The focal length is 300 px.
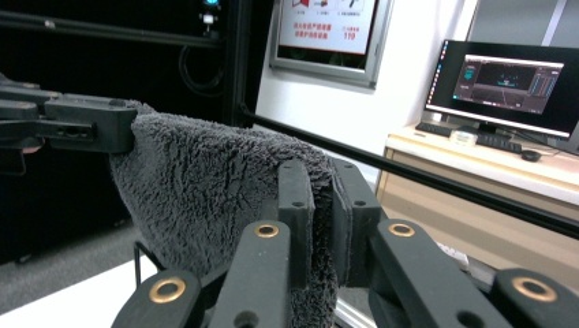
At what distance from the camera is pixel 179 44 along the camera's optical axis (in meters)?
1.262

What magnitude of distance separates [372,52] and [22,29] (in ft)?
3.986

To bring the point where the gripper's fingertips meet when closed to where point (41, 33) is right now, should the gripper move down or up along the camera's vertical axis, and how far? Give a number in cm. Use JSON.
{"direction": "up", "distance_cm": 43.9}

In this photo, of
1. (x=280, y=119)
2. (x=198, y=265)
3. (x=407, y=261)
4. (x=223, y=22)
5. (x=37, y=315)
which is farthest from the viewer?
(x=280, y=119)

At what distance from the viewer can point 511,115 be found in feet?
4.413

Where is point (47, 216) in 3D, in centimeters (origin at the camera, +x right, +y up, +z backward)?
(-106.5, -23.3, -129.6)

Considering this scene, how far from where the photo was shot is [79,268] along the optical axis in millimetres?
1345

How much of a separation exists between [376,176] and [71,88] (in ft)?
4.288

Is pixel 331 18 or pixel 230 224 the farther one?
pixel 331 18

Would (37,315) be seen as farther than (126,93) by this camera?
No

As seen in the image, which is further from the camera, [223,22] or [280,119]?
[280,119]

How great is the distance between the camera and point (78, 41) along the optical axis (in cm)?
105.8

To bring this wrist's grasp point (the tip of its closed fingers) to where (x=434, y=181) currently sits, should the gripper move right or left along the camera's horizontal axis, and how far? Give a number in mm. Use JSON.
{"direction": "right", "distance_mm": 448}

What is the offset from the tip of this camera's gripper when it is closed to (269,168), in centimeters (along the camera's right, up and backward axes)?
(-1.7, 0.4, -1.6)

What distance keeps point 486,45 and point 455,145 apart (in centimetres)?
53.0

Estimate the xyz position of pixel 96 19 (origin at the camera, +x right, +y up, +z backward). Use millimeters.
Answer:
(-693, 518, -1058)

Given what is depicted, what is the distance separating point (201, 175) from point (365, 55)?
1289 mm

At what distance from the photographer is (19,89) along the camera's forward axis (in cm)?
16.0

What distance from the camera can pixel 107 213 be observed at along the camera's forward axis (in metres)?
1.489

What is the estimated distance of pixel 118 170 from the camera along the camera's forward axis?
0.172 metres

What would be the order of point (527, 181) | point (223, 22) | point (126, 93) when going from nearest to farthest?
point (527, 181) < point (126, 93) < point (223, 22)

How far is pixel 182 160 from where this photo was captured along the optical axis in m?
0.153

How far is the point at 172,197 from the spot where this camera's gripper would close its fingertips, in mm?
89

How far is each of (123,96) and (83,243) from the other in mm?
813

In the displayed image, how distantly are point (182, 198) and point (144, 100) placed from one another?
132.5 cm

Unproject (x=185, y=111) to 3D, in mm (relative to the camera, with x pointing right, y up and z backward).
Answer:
(-517, 261, -1473)

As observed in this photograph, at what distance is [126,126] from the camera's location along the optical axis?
0.156m
